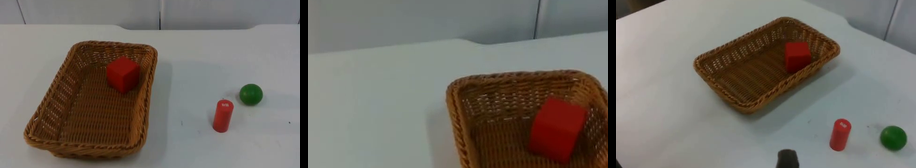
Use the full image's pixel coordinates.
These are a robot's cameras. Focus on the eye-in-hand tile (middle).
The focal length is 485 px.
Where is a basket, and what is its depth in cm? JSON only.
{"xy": [463, 152], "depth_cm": 51.6}
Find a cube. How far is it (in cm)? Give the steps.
Pixel: (556, 128)
Edges: (545, 157), (567, 102)
Size in the image = √((567 - 545)² + (157 - 102)²) = 59 px
True size ≈ 6.8 cm
Distance from the camera = focal length · true size / size in the image = 485 · 6.8 / 59 = 55.9 cm
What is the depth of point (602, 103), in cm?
56.9
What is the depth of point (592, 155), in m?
0.565
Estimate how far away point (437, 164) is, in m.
0.591
